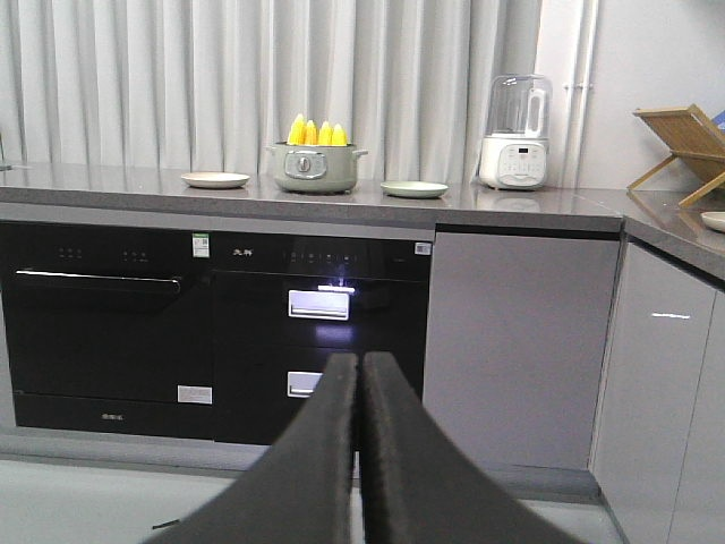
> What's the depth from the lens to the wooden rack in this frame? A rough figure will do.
about 179 cm
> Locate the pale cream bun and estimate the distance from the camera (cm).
no pale cream bun visible
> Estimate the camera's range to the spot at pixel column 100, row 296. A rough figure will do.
about 157 cm
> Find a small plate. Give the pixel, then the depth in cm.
column 215, row 179, 172 cm
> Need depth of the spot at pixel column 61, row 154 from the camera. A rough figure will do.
about 217 cm
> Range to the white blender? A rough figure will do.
about 184 cm
